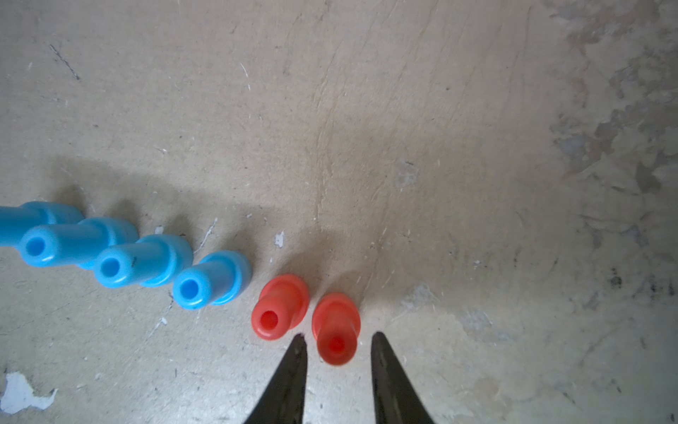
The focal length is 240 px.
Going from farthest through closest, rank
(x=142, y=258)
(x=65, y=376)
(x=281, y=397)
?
(x=65, y=376) → (x=142, y=258) → (x=281, y=397)

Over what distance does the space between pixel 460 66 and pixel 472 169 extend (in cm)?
6.4

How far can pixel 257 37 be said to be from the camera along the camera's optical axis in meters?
0.155

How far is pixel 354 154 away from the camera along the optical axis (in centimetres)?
14.9

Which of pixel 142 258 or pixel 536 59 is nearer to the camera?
pixel 142 258

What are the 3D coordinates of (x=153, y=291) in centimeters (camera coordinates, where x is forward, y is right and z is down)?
(13.9, -10.7, 4.4)

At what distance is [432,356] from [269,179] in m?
0.137

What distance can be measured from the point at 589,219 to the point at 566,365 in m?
0.083

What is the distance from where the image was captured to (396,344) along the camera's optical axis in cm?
13.9

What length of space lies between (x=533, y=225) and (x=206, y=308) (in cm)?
20.3

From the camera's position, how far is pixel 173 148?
146 mm

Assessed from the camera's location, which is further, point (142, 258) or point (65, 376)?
point (65, 376)

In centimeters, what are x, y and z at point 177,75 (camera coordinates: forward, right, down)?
(15.1, -10.2, -8.0)

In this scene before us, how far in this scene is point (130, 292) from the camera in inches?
5.45

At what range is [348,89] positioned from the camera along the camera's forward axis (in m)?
0.153

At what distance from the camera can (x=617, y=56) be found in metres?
0.159

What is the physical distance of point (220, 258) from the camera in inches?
4.87
